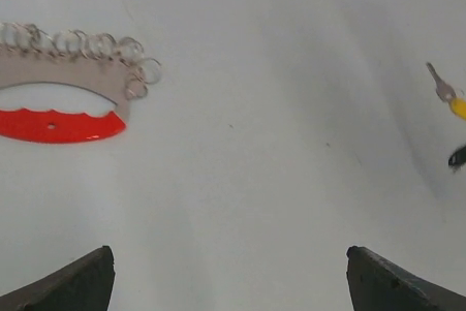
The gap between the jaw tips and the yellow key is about forty-three centimetres.
